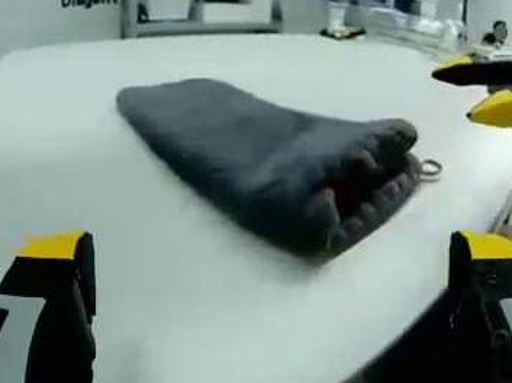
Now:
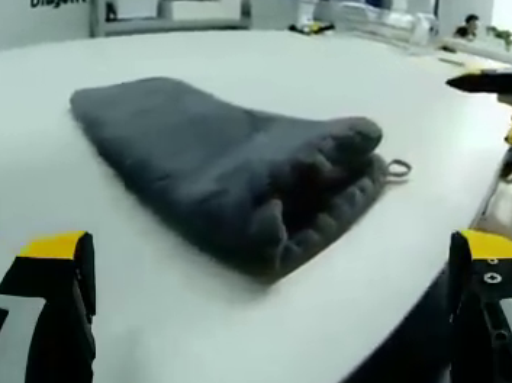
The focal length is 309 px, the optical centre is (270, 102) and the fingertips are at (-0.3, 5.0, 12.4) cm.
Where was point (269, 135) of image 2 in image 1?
[313, 134]
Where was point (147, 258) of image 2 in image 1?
[206, 245]
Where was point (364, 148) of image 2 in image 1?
[402, 148]
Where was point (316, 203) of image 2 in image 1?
[362, 194]
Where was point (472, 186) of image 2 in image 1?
[497, 188]
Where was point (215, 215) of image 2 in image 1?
[275, 202]
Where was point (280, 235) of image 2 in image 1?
[333, 219]
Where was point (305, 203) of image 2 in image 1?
[352, 194]
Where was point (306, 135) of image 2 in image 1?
[351, 134]
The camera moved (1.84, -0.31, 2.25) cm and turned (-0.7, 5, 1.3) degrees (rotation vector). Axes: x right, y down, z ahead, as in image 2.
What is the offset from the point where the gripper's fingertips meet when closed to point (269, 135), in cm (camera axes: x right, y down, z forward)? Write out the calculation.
Match in image 1: (313, 134)
Lens distortion: too large to triangulate
Estimated depth ≈ 25.6 cm
Right of the camera = (x - centre x) * depth / focal length = (269 - 270) * 25.6 / 309 = -0.1 cm
Down from the camera = (y - centre y) * depth / focal length = (135 - 102) * 25.6 / 309 = 2.7 cm
From the fingertips = (right, down, depth) - fingertips = (-0.1, 2.7, 25.6) - (-0.3, 5.0, 12.4) = (0.2, -2.3, 13.2) cm
Between the fingers? no
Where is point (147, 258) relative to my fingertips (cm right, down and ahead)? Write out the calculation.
Match in image 1: (206, 245)
Lens distortion: too large to triangulate
Estimated depth ≈ 16.4 cm
Right of the camera ≈ -7.7 cm
Down from the camera ≈ 9.8 cm
From the fingertips = (right, down, depth) - fingertips = (-7.7, 9.8, 16.4) - (-0.3, 5.0, 12.4) = (-7.4, 4.8, 4.0) cm
Between the fingers? no
